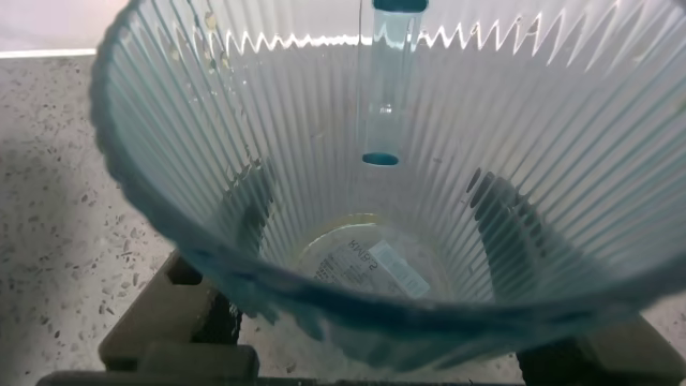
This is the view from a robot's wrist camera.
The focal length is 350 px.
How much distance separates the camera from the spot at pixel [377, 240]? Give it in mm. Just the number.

161

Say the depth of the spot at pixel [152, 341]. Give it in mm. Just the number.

65

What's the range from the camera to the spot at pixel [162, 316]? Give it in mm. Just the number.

71

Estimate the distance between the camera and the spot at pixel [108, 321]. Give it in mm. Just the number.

146

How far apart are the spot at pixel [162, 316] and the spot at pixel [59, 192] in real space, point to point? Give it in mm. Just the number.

150

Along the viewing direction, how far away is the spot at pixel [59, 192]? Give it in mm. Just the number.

173

